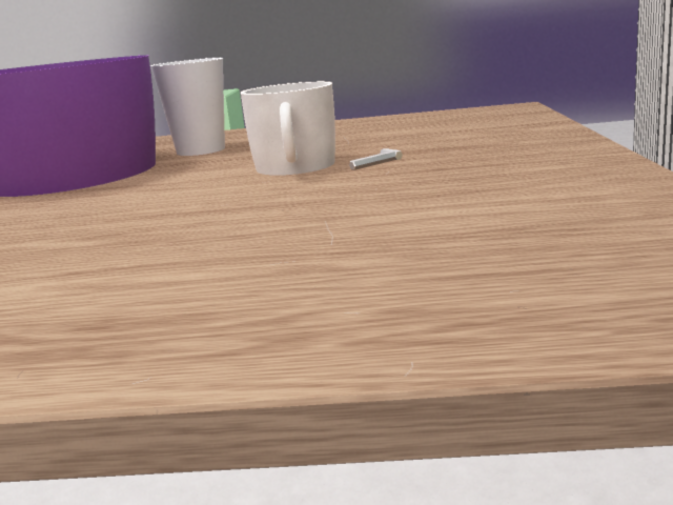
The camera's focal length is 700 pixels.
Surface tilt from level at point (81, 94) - 86 degrees
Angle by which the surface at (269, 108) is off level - 89 degrees
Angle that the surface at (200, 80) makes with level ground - 83 degrees
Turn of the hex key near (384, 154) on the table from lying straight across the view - 36 degrees
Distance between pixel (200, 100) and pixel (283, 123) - 0.218m
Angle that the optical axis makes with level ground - 18 degrees
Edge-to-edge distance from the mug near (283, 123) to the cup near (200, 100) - 0.110m
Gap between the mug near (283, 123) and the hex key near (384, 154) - 0.027m
